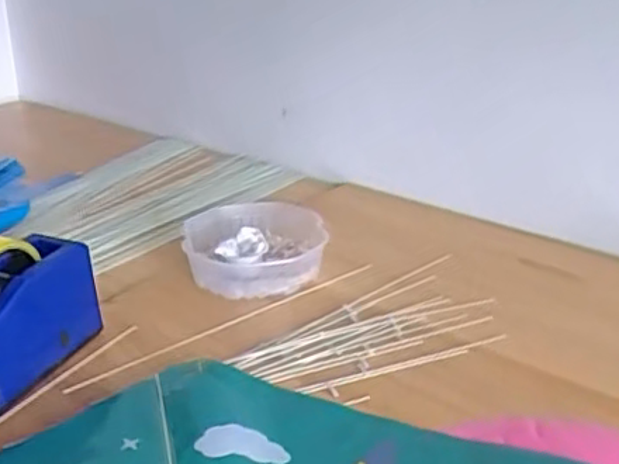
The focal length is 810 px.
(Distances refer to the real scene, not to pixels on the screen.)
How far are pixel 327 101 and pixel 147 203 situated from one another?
30.2 cm

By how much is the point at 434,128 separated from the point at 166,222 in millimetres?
445

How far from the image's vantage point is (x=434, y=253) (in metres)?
0.904

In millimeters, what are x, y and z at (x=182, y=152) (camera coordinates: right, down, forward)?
(-195, -121, 1226)

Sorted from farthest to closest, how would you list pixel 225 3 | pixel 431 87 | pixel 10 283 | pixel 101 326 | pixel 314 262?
pixel 431 87
pixel 225 3
pixel 314 262
pixel 101 326
pixel 10 283

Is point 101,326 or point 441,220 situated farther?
point 441,220

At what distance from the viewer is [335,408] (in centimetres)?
65.8

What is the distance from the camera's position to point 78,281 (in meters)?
0.724

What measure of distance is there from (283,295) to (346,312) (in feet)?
0.245

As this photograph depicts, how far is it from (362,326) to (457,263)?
17.3 centimetres

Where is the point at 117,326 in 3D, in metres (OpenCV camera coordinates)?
(-0.187, 0.093, 0.779)

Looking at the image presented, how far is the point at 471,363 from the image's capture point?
71.6 centimetres

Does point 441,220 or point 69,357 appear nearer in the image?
point 69,357

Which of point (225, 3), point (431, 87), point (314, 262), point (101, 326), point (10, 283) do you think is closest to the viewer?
point (10, 283)

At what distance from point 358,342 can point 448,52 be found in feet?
1.610

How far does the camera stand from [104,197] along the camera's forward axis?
110.7cm

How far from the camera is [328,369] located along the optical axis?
70.9 centimetres

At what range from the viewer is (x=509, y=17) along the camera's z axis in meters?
1.044

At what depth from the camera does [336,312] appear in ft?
2.590

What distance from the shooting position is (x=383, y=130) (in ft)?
4.022

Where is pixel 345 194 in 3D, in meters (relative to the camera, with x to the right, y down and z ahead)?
(0.048, -0.050, 1.076)

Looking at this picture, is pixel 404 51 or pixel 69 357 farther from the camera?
pixel 404 51

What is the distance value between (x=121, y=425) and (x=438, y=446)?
9.44 inches
